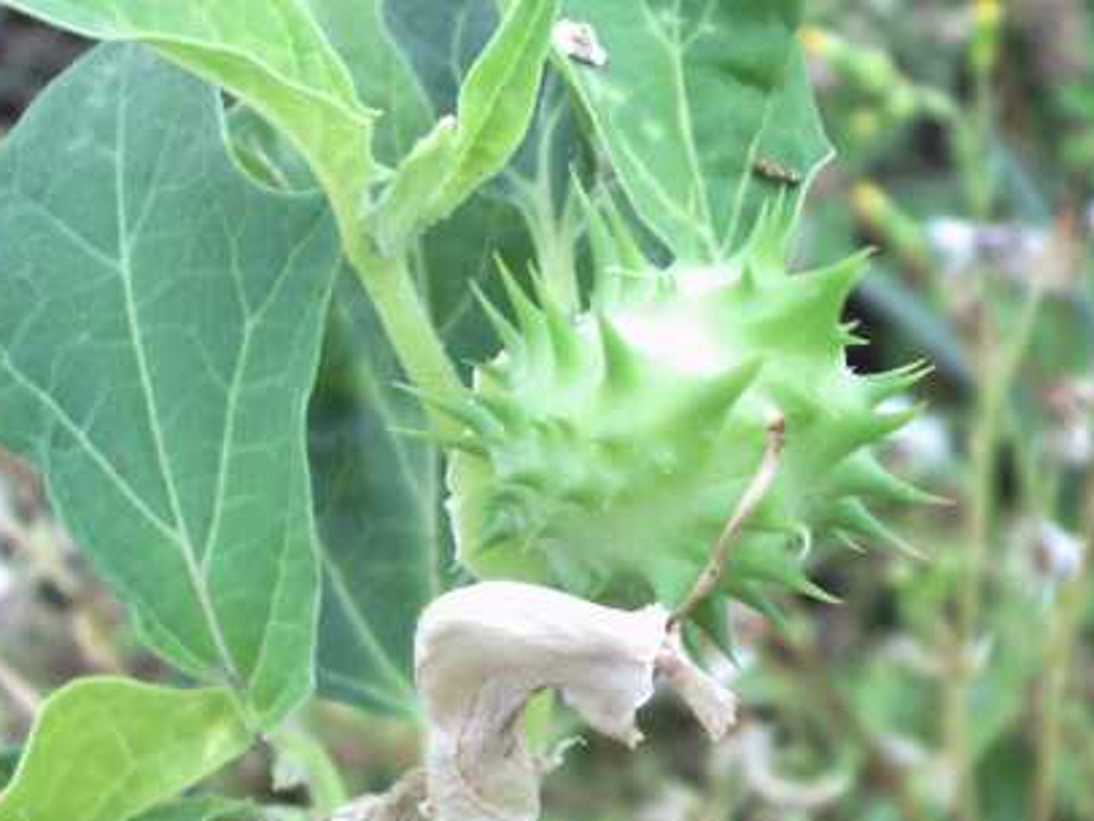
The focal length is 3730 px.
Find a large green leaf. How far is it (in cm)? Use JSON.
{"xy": [149, 362], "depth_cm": 38.1}
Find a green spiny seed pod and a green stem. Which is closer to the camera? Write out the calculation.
Green spiny seed pod: pixel (669, 426), depth ≈ 32.9 cm
Green stem: pixel (1089, 545), depth ≈ 53.7 cm
Depths: 32.9 < 53.7
Closer to the camera: green spiny seed pod
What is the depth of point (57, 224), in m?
0.38
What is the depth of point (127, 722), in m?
0.37
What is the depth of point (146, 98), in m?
0.38
